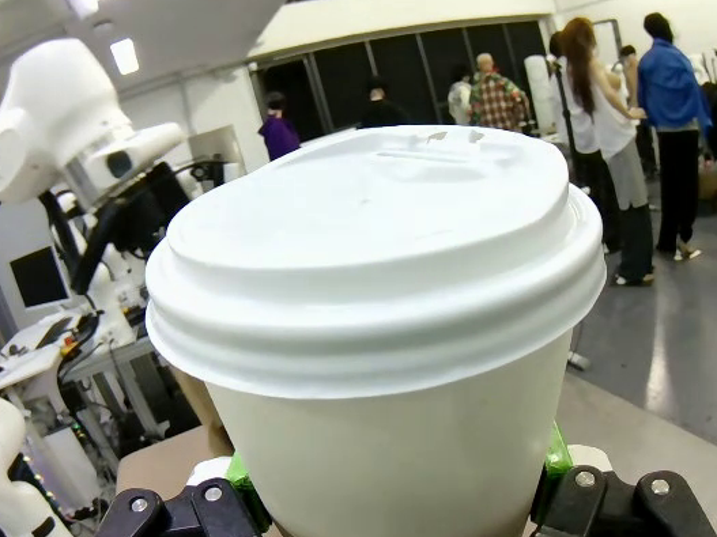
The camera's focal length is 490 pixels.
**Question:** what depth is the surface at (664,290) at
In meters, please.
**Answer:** 2.611 meters

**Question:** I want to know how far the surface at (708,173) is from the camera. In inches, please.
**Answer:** 137.5 inches

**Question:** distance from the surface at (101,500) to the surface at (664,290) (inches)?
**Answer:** 133.6 inches

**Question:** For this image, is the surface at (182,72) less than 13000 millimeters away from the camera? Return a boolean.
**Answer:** true

